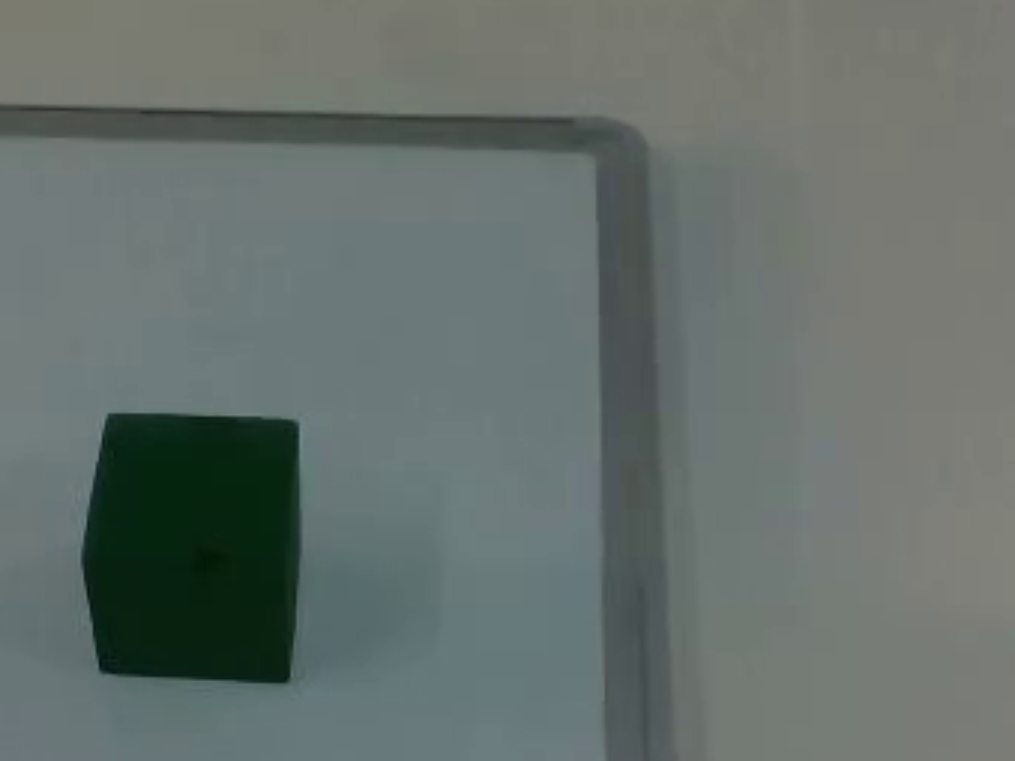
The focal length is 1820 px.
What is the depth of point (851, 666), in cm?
46.4
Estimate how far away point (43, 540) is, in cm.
49.9
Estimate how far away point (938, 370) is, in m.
0.530
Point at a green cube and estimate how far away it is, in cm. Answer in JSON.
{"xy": [196, 495], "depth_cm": 43.4}
